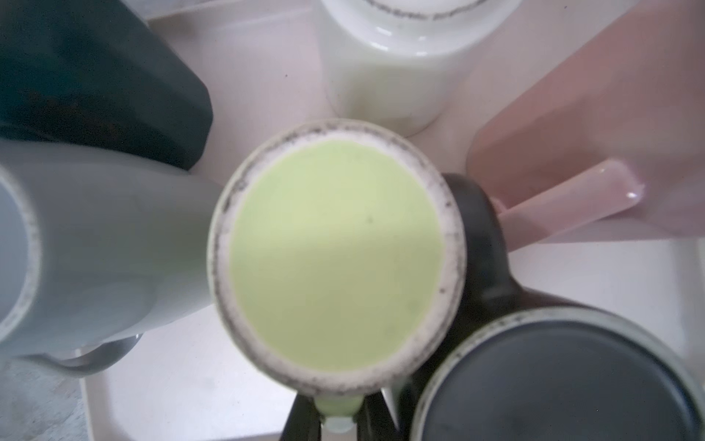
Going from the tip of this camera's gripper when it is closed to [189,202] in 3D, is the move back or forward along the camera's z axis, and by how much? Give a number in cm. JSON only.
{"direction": "forward", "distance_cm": 2.5}

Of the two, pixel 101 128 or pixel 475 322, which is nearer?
pixel 475 322

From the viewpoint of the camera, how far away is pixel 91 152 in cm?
9.5

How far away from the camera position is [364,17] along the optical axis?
8.3 cm

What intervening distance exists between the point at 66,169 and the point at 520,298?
146 millimetres

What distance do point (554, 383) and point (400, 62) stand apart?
103 millimetres

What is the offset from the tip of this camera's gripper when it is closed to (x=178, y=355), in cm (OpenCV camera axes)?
(-11.6, 2.9, 8.0)

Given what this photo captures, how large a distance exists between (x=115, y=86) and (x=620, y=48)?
187 millimetres

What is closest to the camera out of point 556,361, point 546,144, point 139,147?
point 556,361

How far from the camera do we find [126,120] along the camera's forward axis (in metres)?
0.119

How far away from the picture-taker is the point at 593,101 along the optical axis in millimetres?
78

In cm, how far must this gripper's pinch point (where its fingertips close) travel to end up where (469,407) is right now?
4.5

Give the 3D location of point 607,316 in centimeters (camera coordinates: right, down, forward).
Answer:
(7.1, 2.0, 6.6)

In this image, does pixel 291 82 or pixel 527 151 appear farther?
pixel 291 82

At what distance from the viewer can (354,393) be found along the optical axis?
6.8cm

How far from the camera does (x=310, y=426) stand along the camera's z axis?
0.212ft

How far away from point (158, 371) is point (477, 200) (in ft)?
0.732

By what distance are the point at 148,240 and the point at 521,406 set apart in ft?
0.450

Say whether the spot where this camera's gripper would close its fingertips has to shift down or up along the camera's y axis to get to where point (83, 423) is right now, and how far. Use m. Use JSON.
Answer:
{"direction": "down", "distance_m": 0.078}

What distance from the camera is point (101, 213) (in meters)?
0.084

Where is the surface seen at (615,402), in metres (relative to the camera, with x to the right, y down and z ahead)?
(0.074, 0.042, 0.066)

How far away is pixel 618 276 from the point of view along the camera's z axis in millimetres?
158

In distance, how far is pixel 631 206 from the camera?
0.247ft

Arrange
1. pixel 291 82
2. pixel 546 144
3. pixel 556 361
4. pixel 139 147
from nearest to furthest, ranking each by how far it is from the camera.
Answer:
pixel 556 361 → pixel 546 144 → pixel 139 147 → pixel 291 82

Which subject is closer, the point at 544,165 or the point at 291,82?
the point at 544,165

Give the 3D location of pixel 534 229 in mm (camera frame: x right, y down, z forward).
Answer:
(71, -2, 90)

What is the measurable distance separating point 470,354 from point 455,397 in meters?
0.012
